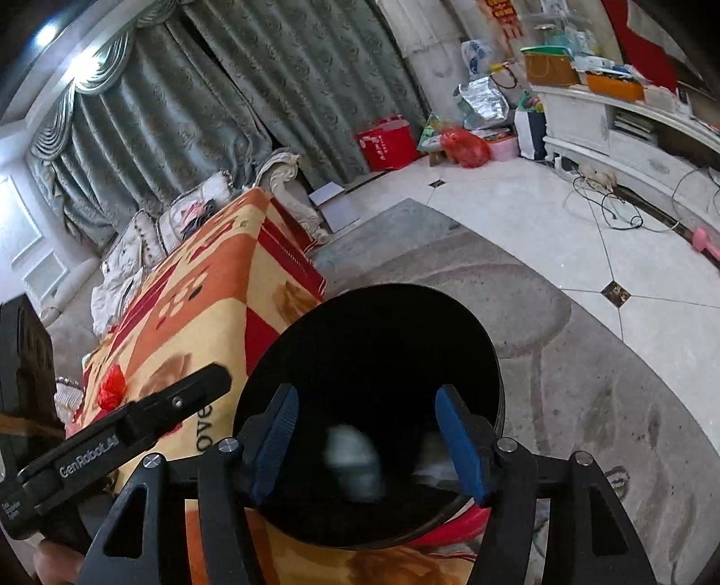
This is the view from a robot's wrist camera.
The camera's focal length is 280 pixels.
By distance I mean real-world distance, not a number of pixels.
direct distance the point at x=420, y=221–the point at x=151, y=198 ... 186.8 centimetres
closest between the point at x=189, y=303 and the point at x=420, y=221 ... The point at x=189, y=303
the point at x=335, y=259 depth from viewpoint ... 126.8 centimetres
front-most of the point at x=151, y=198, the point at x=214, y=342 ... The point at x=214, y=342
